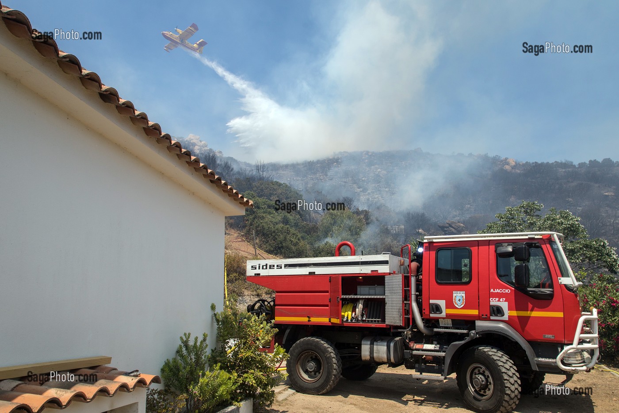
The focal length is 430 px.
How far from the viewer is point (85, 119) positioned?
4465 mm

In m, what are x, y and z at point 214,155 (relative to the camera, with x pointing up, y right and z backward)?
(8.48, -15.75, -71.38)

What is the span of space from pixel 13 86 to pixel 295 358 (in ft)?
24.0

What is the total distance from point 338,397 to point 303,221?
134 feet

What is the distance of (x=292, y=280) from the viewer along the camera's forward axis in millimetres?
9656

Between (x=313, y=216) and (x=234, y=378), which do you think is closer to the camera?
(x=234, y=378)

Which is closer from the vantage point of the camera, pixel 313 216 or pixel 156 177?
pixel 156 177

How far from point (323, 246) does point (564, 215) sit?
18.0 metres

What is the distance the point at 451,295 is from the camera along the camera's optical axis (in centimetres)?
820

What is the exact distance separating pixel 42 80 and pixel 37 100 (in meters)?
0.27

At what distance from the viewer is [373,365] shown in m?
10.1

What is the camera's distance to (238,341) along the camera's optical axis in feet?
22.3

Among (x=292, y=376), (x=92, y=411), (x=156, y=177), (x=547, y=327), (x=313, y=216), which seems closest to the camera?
(x=92, y=411)

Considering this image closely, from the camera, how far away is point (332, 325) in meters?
9.14

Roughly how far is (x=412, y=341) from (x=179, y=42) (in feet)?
227

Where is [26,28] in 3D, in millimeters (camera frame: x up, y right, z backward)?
(1363, -2171, -3311)

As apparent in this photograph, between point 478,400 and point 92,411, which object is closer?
point 92,411

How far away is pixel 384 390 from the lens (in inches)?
375

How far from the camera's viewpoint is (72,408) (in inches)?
128

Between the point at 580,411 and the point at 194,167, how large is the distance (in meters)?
7.97

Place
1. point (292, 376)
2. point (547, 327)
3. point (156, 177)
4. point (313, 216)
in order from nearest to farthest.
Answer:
point (156, 177)
point (547, 327)
point (292, 376)
point (313, 216)

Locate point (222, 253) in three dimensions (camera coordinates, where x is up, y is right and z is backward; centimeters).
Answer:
(-84, -156, -773)

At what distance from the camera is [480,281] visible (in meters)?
7.97
